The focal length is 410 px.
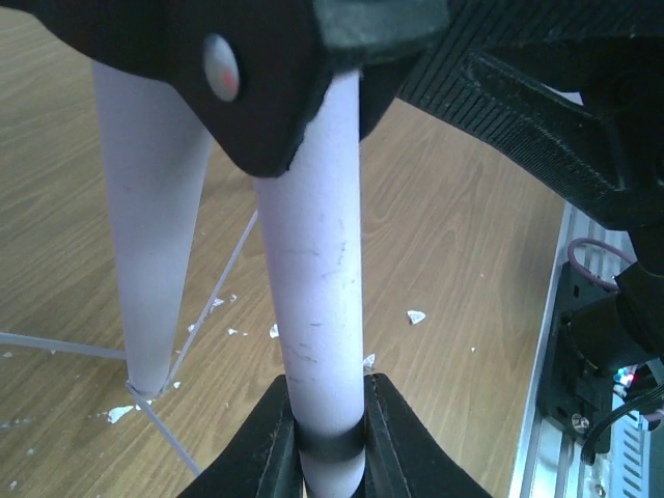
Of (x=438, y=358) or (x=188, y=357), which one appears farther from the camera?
(x=438, y=358)

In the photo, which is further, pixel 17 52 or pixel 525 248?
pixel 525 248

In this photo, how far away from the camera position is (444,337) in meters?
0.351

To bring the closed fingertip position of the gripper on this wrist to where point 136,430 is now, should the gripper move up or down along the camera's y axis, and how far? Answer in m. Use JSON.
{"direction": "down", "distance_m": 0.069}

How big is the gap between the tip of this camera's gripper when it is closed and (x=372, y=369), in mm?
225

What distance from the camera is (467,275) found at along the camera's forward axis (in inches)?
15.72

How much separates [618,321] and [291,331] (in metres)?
0.372

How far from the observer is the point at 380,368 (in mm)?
314

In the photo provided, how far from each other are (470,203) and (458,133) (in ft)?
0.385

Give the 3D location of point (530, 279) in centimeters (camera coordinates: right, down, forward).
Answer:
(21.4, 2.8, 43.2)

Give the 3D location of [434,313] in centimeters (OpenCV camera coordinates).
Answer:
(9.2, 5.4, 36.0)

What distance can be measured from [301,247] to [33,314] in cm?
26.3

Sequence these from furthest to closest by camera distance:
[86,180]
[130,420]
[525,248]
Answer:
[525,248] → [86,180] → [130,420]

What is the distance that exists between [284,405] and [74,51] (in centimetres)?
41.4

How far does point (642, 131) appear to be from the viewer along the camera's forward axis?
3.07 inches

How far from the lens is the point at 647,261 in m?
0.093

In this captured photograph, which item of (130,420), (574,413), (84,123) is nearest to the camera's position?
(130,420)

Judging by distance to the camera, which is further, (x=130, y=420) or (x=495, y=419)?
(x=495, y=419)

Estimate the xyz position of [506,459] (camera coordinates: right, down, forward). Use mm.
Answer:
(138, 161, 316)

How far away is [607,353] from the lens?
353 millimetres

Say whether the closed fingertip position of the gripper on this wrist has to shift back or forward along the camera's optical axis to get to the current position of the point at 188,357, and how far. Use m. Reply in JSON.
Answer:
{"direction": "forward", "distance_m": 0.171}

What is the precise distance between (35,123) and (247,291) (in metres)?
0.208

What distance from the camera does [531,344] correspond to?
386 mm

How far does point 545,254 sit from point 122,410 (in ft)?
1.445

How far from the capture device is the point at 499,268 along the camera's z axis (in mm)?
422

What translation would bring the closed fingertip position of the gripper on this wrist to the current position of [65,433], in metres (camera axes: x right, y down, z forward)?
(-0.147, 0.065, 0.128)

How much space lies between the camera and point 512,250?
44.4 centimetres
